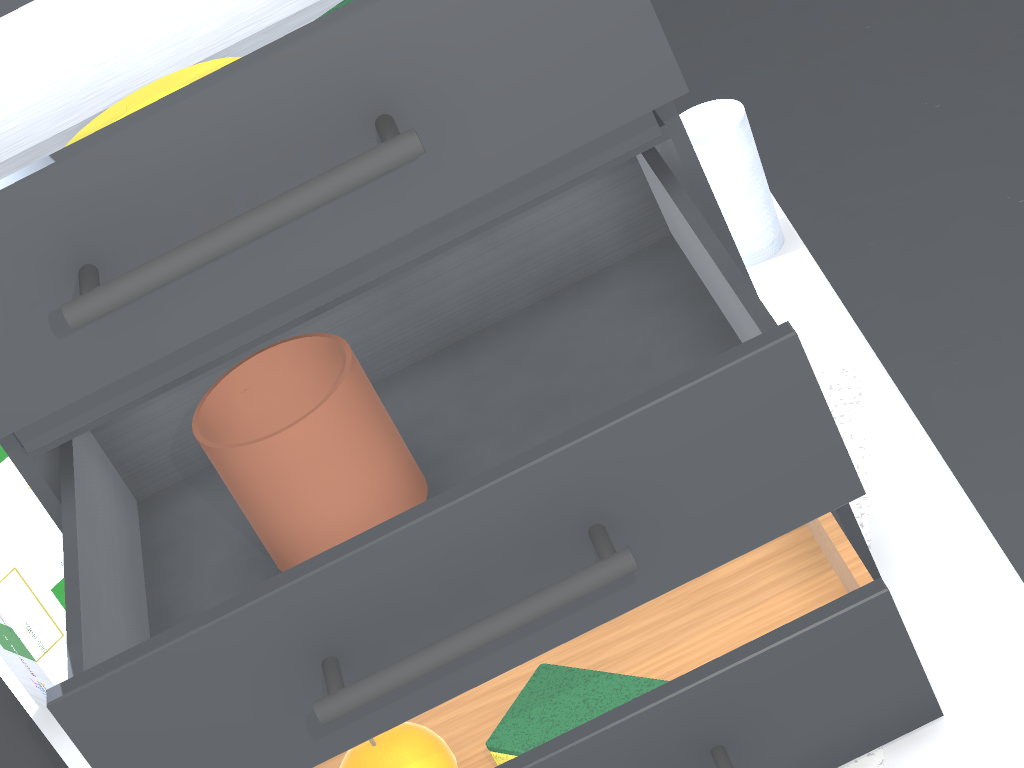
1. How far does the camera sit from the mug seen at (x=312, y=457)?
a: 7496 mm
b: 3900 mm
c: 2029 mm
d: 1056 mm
d: 1056 mm
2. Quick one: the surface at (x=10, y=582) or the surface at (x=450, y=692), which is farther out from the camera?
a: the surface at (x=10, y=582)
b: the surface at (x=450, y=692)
a: the surface at (x=10, y=582)
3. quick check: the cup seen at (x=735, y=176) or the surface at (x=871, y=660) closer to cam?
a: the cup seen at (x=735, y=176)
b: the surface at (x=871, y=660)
b: the surface at (x=871, y=660)
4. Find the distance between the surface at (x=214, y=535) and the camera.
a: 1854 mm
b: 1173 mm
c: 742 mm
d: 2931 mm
b: 1173 mm
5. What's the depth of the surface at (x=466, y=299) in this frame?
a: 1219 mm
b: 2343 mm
a: 1219 mm
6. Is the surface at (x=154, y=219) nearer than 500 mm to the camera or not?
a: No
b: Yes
a: No
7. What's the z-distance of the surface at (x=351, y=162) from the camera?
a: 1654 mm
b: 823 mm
b: 823 mm
